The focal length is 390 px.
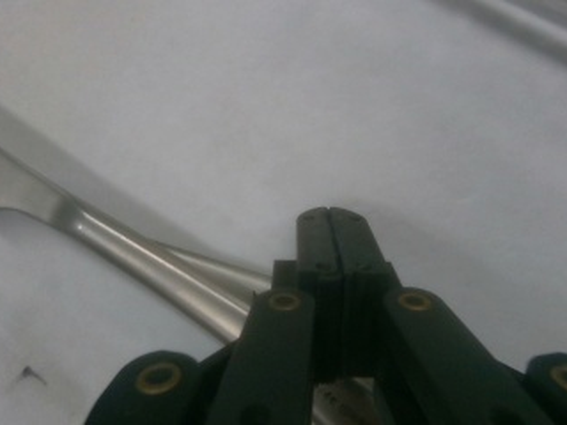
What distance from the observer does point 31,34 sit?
0.149 m

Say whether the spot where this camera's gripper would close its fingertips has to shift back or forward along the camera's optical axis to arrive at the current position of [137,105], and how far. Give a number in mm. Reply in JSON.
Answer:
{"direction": "forward", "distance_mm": 23}

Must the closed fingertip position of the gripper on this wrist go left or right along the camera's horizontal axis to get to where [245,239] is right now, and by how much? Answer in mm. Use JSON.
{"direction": "left", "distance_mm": 23}

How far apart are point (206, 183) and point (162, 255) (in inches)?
1.36

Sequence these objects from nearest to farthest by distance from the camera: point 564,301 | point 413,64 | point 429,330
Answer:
point 429,330, point 564,301, point 413,64

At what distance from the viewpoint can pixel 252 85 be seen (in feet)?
0.426

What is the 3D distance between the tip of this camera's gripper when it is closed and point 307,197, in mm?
14

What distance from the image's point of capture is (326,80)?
0.413 feet

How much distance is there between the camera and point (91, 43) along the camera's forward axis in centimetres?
14.4

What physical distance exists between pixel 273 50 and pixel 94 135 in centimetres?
6.9

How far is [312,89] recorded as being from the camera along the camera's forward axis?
4.95 inches

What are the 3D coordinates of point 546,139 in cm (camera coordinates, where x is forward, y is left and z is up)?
(11.0, -7.7, 2.2)

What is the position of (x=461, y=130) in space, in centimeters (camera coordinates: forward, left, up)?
(11.5, -5.4, 2.5)

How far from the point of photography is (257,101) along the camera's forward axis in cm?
12.8

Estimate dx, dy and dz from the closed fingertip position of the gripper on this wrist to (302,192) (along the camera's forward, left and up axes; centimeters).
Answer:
(0.7, 0.6, 1.3)

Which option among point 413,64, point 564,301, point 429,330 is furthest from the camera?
point 413,64

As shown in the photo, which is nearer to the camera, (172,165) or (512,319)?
(512,319)

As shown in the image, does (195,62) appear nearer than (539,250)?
No

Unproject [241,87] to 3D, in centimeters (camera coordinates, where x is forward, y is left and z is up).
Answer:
(13.0, 1.4, 4.2)

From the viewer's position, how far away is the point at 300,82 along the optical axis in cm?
12.7

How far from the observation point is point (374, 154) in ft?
0.387

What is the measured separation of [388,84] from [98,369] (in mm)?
126

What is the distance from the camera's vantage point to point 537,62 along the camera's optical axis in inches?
4.55

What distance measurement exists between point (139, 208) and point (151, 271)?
3.8 cm

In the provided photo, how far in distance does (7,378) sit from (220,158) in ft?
0.314

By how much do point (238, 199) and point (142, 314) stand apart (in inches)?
1.71

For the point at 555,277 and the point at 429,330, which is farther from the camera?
the point at 555,277
